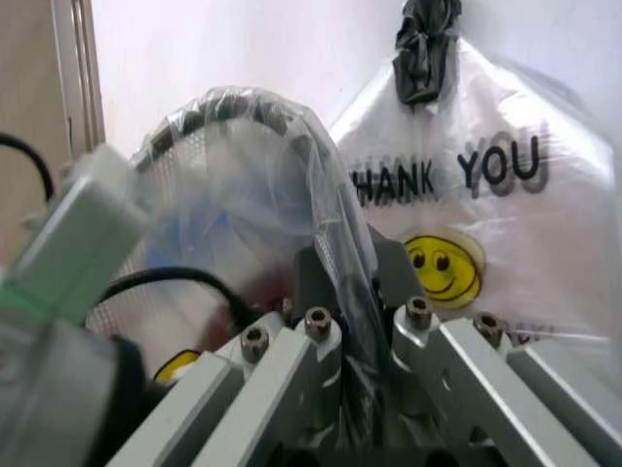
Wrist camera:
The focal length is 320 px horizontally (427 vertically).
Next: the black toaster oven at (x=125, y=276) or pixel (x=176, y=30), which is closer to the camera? not found
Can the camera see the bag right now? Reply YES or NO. YES
